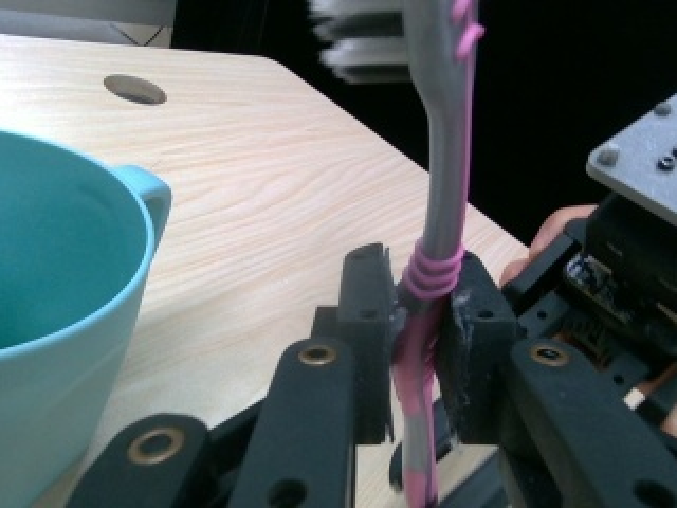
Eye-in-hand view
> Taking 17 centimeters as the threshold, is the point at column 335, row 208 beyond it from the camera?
Yes
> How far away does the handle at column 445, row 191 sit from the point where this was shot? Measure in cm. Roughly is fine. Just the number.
8
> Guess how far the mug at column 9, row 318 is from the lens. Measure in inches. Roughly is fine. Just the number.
7
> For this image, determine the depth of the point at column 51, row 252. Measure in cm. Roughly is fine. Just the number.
17
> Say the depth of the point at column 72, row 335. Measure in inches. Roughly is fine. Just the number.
4
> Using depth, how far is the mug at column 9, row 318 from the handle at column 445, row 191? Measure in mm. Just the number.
183
